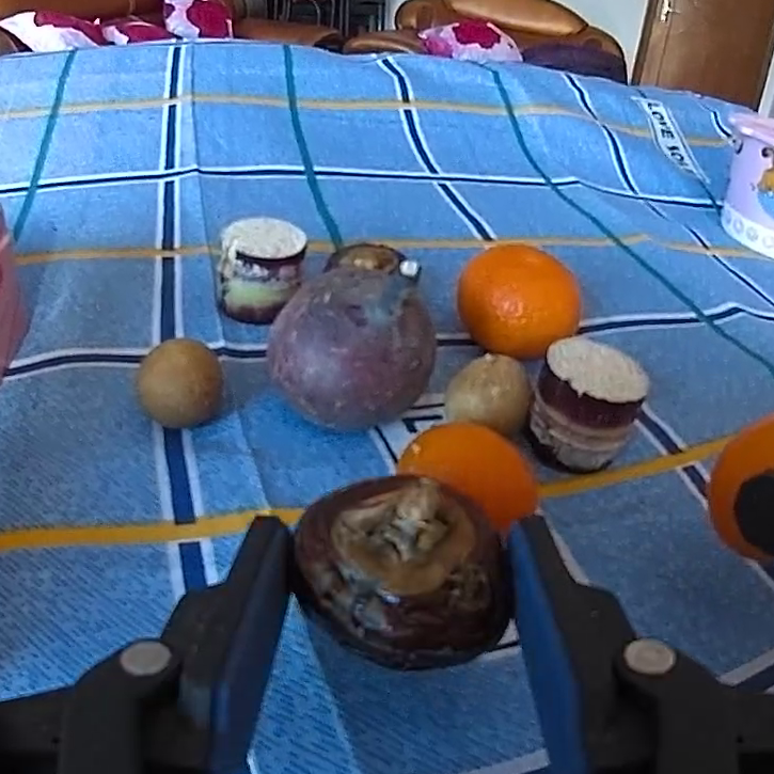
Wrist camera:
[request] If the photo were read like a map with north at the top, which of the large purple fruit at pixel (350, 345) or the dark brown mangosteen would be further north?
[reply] The large purple fruit.
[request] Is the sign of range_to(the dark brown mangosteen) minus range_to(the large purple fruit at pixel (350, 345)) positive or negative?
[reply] Negative.
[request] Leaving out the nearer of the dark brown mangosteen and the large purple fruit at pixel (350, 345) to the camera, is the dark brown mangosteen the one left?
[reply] No.
